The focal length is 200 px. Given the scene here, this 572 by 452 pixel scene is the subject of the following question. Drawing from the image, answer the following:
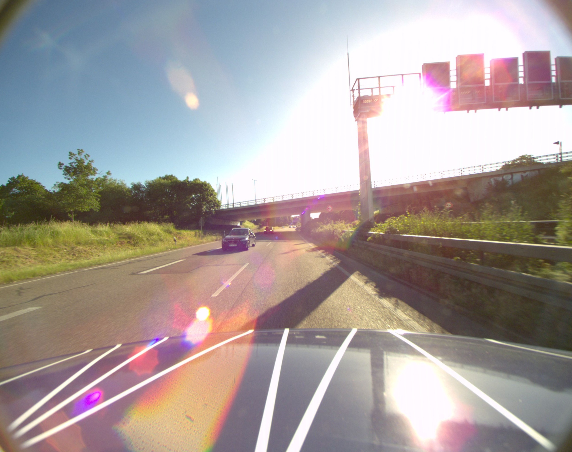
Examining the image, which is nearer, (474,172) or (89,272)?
(89,272)

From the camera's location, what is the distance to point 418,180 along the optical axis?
31.2 m

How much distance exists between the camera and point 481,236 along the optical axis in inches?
171

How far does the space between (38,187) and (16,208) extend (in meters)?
18.6

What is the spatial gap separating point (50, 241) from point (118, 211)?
3104 centimetres

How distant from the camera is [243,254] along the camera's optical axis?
40.6 feet

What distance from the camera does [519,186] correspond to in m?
23.8

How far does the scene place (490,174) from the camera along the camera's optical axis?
89.7 ft

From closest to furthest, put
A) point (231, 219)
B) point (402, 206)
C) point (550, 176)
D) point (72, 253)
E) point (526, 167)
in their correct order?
point (72, 253) → point (550, 176) → point (526, 167) → point (402, 206) → point (231, 219)

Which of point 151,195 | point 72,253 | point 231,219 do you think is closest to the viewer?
point 72,253

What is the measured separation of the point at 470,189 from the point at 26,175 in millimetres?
100880

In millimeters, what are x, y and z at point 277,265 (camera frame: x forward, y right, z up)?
(8572, -416, -1591)

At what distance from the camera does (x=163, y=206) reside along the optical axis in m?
44.5

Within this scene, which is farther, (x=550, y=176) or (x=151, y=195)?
(x=151, y=195)

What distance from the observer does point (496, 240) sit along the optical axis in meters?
4.32

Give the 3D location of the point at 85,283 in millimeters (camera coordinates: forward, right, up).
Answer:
(6740, -6752, -1841)

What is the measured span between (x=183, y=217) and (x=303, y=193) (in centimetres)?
2608

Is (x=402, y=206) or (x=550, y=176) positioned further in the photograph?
(x=402, y=206)

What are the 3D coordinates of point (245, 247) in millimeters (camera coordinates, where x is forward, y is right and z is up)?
(13037, -2703, -1219)

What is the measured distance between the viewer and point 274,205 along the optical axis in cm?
4503

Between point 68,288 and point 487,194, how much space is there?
130 feet

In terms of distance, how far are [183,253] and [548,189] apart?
113ft

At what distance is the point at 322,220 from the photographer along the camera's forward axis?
1085 inches
